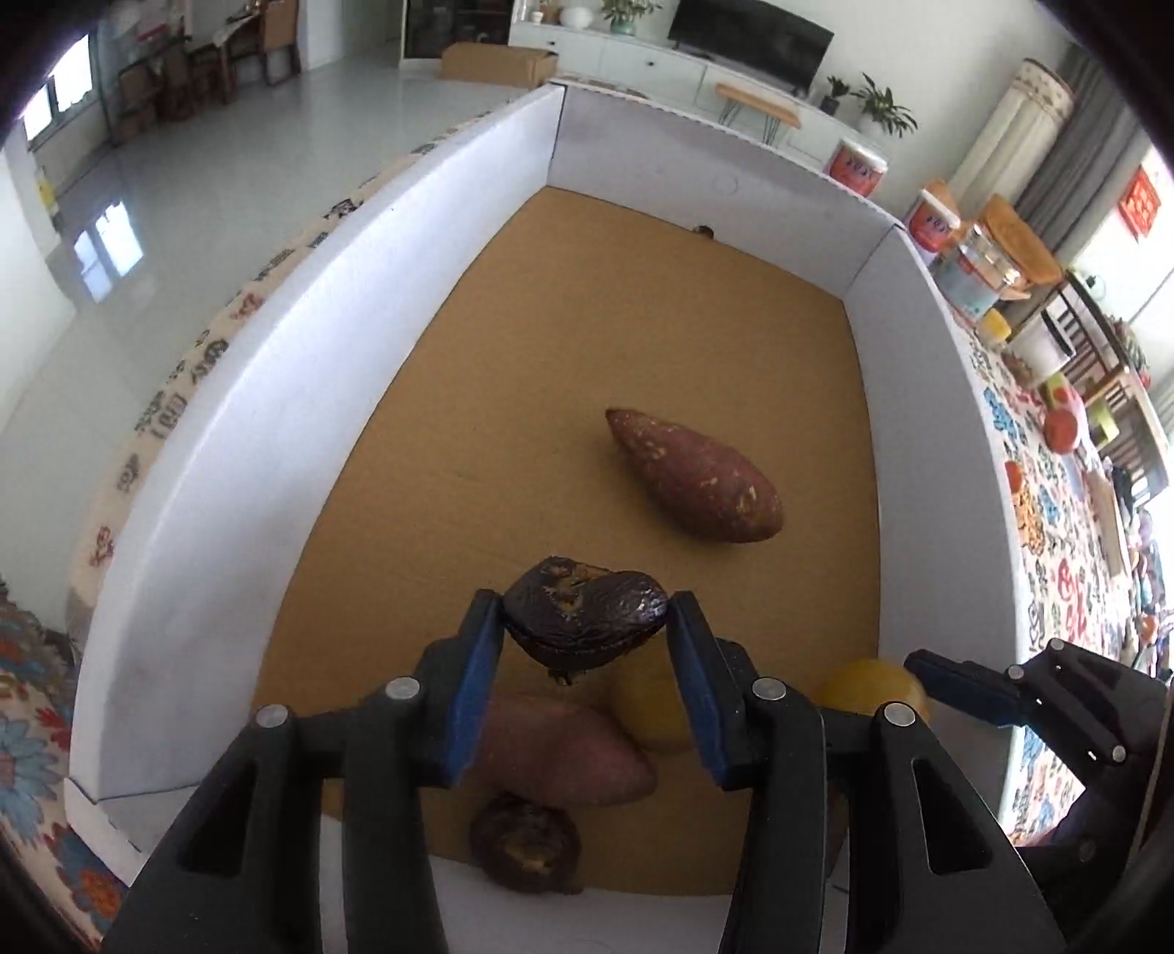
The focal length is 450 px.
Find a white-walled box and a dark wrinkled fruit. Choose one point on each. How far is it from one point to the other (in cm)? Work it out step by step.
White-walled box: pixel (294, 382), depth ≈ 12.8 cm
Dark wrinkled fruit: pixel (588, 617), depth ≈ 9.7 cm
Difference in the image plane ≈ 11.7 cm
Depth difference = 12.8 − 9.7 = 3.1 cm
Distance = √(difference in the image plane² + depth difference²) = √(11.7² + 3.1²) = 12.1 cm
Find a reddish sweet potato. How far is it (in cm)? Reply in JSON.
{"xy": [694, 478], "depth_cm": 18.2}
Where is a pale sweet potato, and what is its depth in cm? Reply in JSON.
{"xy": [566, 756], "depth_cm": 12.7}
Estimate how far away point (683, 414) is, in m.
0.24
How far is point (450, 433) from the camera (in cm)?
20.9
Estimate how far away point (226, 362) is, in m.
0.10
